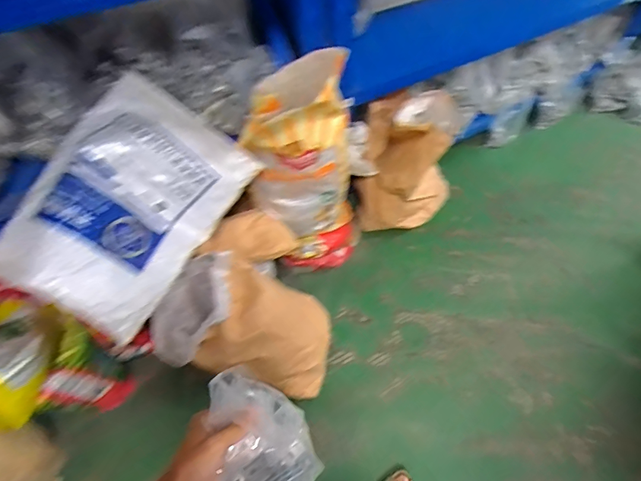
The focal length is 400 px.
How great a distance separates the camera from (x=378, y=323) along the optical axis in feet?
4.783

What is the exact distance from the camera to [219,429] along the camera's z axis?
1.322 ft

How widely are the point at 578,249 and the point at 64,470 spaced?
6.357 ft

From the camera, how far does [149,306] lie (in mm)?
990

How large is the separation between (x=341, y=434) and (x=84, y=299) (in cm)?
83.1

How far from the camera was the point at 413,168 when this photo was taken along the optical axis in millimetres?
1300

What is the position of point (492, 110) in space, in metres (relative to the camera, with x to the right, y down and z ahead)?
(0.832, -0.627, 1.834)

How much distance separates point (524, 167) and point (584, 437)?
1.208m

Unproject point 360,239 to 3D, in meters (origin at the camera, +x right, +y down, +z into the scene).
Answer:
(0.171, -0.006, 1.636)

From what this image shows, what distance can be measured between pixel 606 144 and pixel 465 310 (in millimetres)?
1219

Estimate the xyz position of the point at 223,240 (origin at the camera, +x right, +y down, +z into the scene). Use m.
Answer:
(-0.305, -0.001, 1.308)

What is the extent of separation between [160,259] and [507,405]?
1.180 m

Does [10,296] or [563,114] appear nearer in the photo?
[10,296]

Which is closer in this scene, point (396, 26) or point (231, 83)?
point (231, 83)

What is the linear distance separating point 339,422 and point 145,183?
0.915 meters

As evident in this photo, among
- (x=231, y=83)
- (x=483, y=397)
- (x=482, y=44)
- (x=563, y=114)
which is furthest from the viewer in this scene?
(x=563, y=114)

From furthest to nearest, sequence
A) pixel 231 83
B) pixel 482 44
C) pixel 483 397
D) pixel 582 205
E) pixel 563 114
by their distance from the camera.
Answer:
pixel 563 114 > pixel 582 205 > pixel 482 44 > pixel 483 397 > pixel 231 83

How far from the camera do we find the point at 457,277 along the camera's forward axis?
149.0 cm

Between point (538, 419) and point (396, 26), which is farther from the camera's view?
point (396, 26)

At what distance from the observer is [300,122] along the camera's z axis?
104.3 centimetres

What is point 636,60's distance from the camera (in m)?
1.954

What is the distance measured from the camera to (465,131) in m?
1.817

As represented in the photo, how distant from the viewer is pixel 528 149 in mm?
1881
